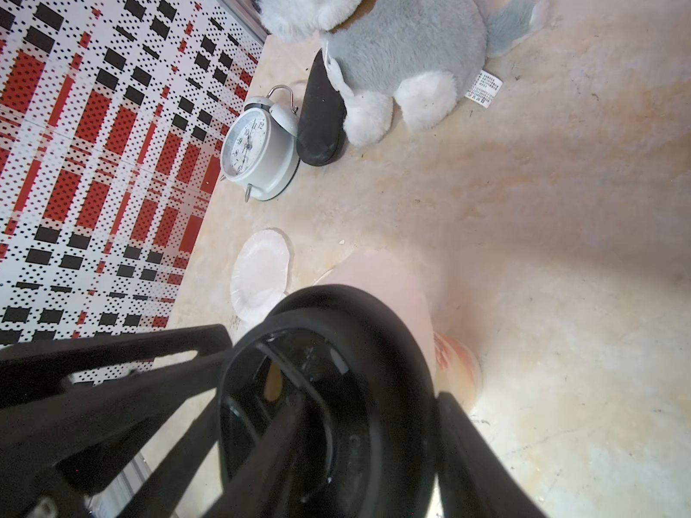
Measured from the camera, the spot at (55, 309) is 48 cm away.
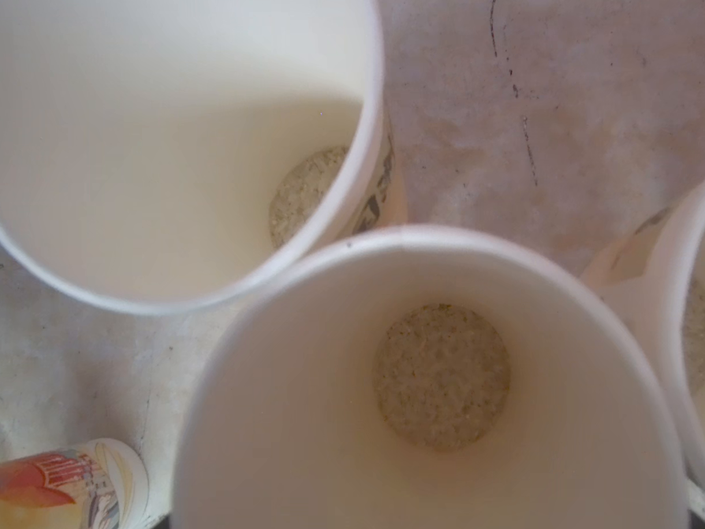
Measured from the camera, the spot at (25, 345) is 30 cm away.
